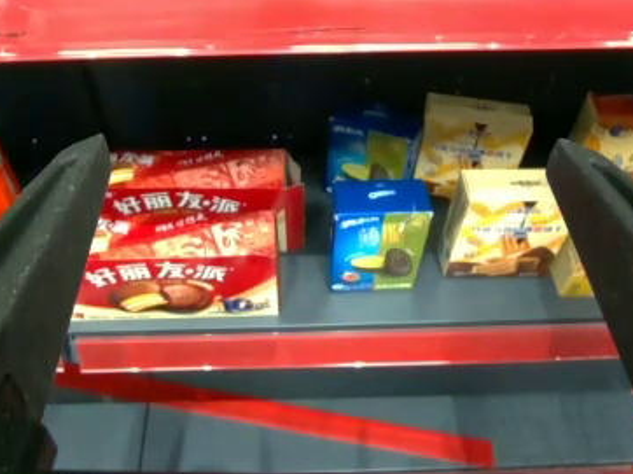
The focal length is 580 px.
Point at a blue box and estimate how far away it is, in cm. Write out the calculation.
Pixel: (383, 209)
Edges: (334, 236), (427, 236)
Size in pixels = 427 - 334 = 93 px
Physical size: about 9.7 cm
Distance from the camera = focal length * physical size / size in pixels = 580 * 9.7 / 93 = 60.5 cm
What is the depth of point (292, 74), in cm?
70.7
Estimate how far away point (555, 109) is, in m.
0.75
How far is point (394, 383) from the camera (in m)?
0.95
